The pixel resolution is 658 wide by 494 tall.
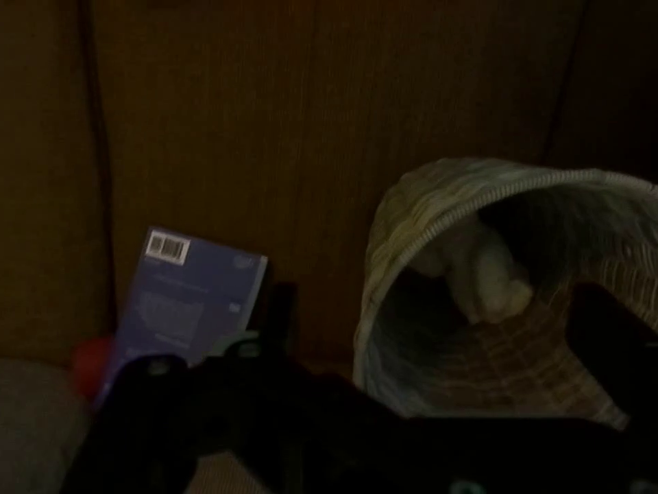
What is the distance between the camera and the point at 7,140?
22.91 inches

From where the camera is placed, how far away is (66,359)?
668 mm

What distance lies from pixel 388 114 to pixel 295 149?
114 mm

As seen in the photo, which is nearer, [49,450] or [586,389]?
[586,389]

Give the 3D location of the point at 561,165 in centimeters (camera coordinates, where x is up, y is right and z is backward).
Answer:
(9.4, 26.7, -57.6)

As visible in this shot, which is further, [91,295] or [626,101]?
[91,295]

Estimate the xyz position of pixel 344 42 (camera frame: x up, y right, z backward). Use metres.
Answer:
(0.222, 0.017, -0.547)

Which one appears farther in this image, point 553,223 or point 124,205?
point 124,205

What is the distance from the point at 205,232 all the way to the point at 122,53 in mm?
220

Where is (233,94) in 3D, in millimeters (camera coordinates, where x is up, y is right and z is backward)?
(172, -108, -569)

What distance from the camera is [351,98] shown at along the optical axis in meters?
0.564

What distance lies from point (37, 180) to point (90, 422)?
0.988 ft

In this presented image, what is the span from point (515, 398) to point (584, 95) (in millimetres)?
340

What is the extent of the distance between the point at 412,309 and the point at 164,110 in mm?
371

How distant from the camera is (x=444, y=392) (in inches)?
19.30

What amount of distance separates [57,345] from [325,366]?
35.2 centimetres

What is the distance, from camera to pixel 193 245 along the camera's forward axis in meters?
0.623

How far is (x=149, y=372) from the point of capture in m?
0.104

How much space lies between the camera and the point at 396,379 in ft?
1.558

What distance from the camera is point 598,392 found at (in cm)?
43.1

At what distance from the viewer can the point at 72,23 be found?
546mm

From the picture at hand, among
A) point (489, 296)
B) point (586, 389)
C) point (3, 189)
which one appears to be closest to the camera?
point (586, 389)

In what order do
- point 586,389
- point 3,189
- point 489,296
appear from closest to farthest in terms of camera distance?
point 586,389 → point 489,296 → point 3,189
